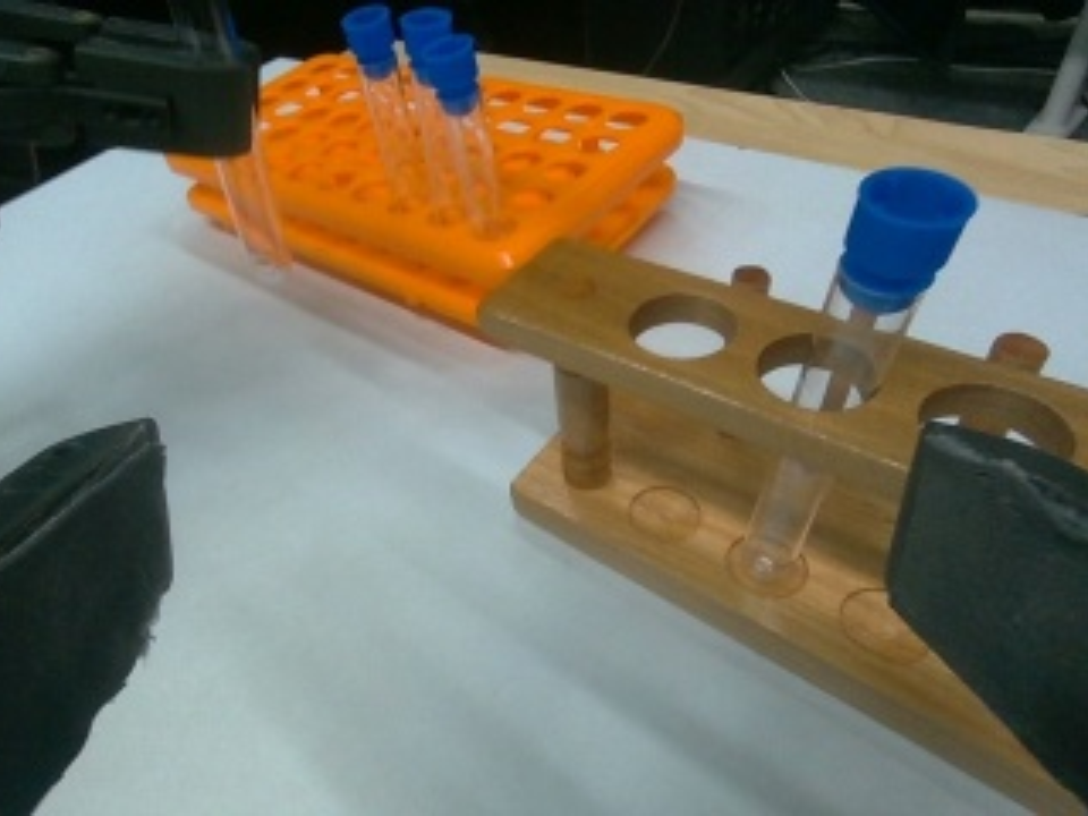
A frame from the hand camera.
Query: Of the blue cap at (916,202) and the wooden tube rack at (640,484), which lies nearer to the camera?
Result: the blue cap
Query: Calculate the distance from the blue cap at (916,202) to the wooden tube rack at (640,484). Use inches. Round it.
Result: 5 inches
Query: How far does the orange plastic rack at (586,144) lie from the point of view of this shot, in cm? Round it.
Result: 31 centimetres
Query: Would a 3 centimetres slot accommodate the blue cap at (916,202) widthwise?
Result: yes
